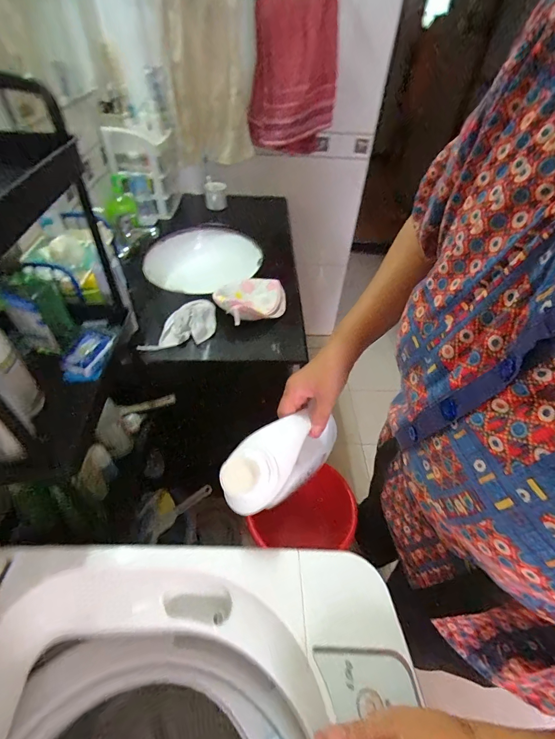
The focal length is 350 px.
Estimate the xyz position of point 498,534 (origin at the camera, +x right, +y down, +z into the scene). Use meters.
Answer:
(0.141, 0.105, 0.225)

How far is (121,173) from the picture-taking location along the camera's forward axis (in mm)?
1203

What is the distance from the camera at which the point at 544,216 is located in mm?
197

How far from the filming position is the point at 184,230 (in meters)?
1.27

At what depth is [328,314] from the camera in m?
1.77

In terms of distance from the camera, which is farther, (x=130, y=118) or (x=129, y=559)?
(x=130, y=118)

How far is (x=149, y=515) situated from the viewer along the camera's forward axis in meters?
0.92

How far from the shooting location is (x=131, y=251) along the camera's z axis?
1100mm

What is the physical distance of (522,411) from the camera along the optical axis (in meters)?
0.21

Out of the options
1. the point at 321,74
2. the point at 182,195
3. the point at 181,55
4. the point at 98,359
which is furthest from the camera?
the point at 182,195

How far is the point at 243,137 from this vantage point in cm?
121.8

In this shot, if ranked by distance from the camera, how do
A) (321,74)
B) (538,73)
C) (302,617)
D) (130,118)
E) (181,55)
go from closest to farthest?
(538,73), (302,617), (181,55), (321,74), (130,118)

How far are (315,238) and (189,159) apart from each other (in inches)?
23.46

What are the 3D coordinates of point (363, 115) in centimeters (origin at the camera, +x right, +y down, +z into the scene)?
(29.2, -86.4, 119.6)

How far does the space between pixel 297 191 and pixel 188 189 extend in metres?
0.44

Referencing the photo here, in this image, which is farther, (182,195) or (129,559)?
(182,195)

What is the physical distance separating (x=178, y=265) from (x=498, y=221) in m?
1.13

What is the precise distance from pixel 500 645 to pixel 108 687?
42.3 centimetres

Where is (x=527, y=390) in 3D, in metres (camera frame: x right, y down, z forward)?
(0.147, 0.013, 0.208)

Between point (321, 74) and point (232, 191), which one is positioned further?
point (232, 191)

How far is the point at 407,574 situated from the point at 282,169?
4.614 ft

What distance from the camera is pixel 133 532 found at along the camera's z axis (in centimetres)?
88.8

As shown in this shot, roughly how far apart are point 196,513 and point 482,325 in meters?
1.01
